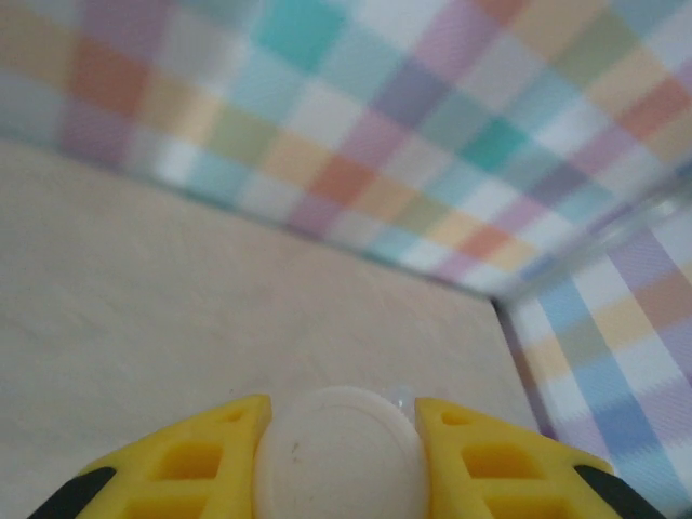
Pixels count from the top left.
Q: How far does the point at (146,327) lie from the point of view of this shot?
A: 19.7 in
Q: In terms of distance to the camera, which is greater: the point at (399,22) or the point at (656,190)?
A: the point at (656,190)
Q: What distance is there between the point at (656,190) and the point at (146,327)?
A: 35.7 in
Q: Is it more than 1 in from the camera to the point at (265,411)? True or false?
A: true
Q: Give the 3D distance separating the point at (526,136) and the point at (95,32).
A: 23.8 in
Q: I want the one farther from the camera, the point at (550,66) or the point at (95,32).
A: the point at (550,66)
